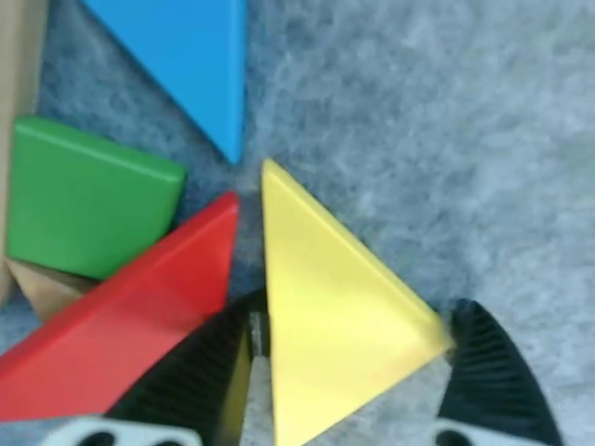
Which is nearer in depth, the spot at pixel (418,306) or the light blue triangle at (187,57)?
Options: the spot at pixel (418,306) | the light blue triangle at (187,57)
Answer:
the light blue triangle at (187,57)
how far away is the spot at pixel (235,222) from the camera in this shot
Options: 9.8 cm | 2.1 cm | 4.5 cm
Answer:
9.8 cm
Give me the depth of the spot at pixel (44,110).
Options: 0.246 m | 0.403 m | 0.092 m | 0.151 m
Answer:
0.092 m
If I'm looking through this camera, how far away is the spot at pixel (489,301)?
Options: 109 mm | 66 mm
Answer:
109 mm
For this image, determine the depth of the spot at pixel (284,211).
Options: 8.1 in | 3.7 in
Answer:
3.7 in
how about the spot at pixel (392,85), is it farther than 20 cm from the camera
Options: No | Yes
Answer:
No
